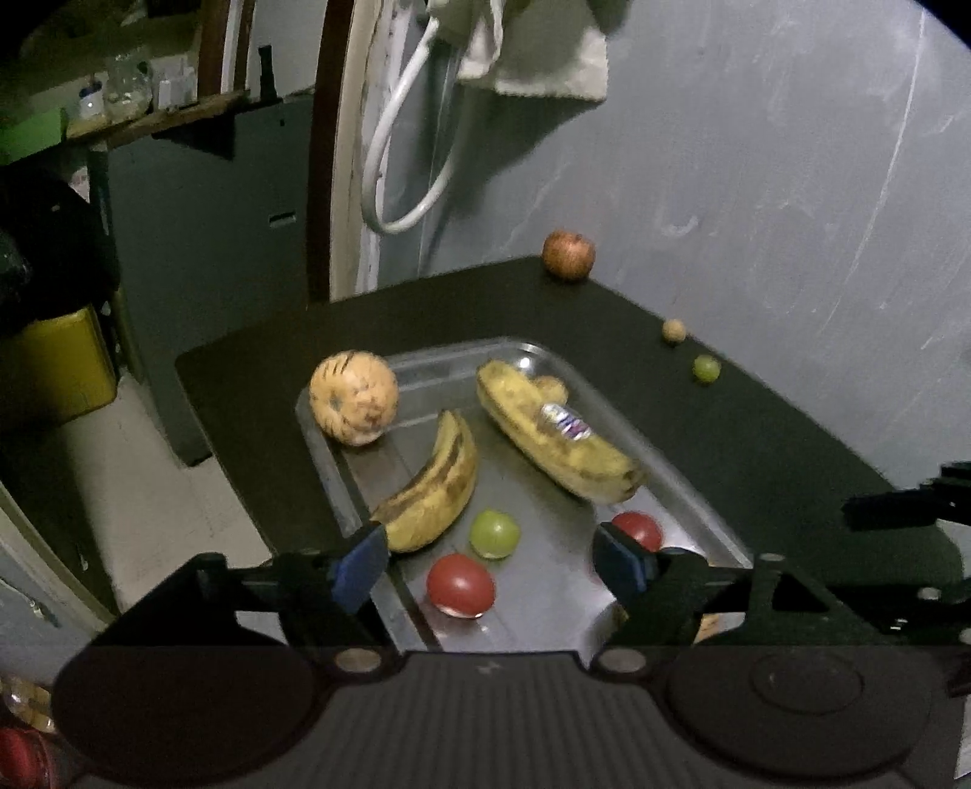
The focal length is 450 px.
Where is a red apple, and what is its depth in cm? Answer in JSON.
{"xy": [568, 253], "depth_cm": 49.2}
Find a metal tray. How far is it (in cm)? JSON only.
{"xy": [554, 551], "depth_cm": 24.0}
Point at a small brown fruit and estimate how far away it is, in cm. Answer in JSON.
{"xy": [674, 331], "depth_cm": 44.7}
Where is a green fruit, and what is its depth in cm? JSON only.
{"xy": [707, 368], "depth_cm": 40.2}
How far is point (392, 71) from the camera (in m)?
0.490
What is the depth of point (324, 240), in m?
0.683
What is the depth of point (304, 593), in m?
0.084
